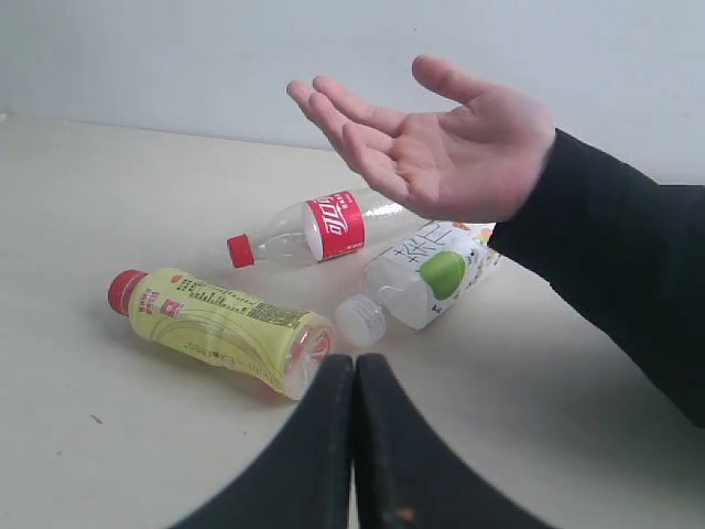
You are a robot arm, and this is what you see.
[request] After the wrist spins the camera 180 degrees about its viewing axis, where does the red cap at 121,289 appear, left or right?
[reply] right
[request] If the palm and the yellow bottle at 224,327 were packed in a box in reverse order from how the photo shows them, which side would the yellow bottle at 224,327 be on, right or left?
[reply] right
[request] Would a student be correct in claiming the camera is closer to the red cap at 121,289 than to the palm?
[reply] no
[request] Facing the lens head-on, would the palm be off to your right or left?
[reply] left
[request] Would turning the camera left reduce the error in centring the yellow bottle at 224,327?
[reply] yes
